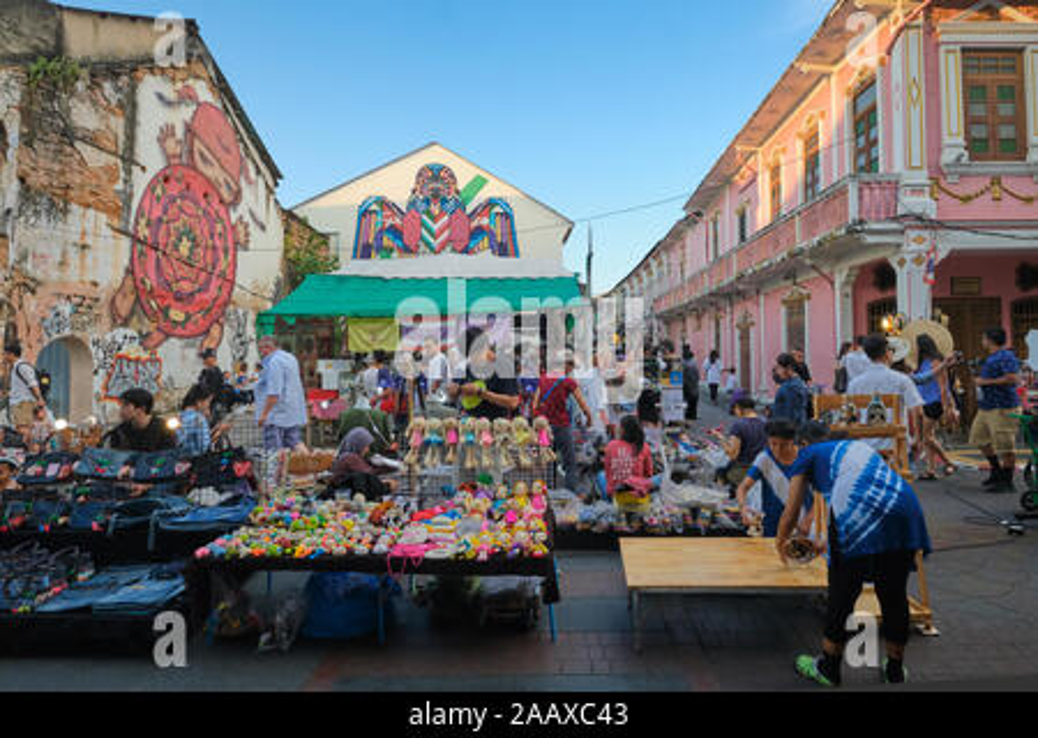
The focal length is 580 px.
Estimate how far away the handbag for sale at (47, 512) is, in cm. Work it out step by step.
Edges: (29, 513), (70, 513)
Real size ≈ 29.5 cm
Size in the image = 70 − 29 = 41 px
Depth = focal length × real size ÷ size in the image = 580 × 29.5 ÷ 41 = 417.3 cm
